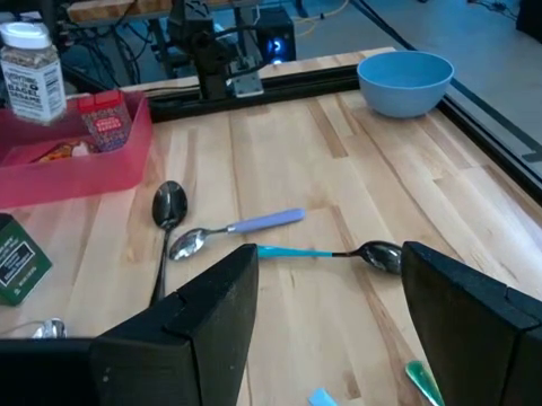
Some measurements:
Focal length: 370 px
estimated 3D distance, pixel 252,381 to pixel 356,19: 387.1 centimetres
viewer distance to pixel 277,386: 30.1 centimetres
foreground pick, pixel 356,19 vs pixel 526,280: pixel 526,280
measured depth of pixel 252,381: 30.8 centimetres
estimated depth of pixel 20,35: 40.0 centimetres
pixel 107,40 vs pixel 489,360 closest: pixel 489,360
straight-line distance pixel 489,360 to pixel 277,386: 26.5 centimetres
